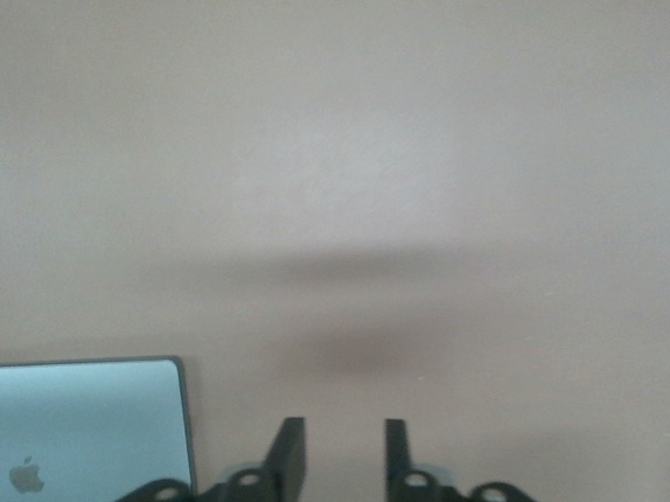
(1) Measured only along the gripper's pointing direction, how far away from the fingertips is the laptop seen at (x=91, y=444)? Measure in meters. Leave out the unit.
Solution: 0.255
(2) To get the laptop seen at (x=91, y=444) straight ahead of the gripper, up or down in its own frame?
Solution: down
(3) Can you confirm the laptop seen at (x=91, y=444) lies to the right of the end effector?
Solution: No.
